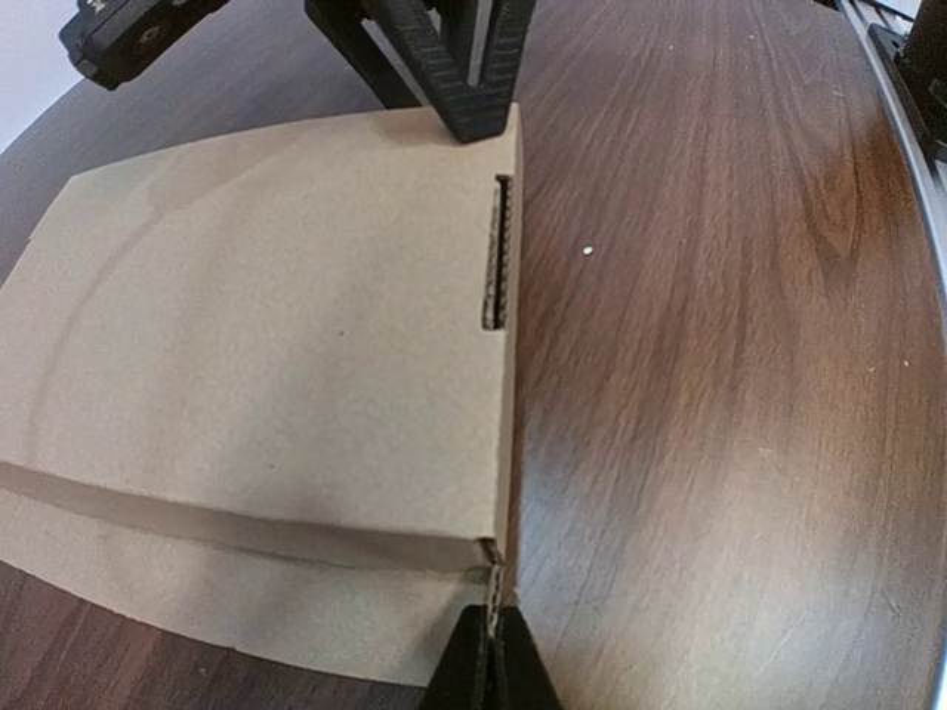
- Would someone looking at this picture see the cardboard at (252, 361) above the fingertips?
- Yes.
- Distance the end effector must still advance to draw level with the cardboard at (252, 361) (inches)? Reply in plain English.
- The along-axis distance from the fingertips to the cardboard at (252, 361) works out to 0.9 inches.
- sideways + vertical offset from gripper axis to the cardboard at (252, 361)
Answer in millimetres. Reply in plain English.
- In the gripper frame, pointing the fingers straight at the cardboard at (252, 361) calls for a shift of 49 millimetres left and 50 millimetres up.
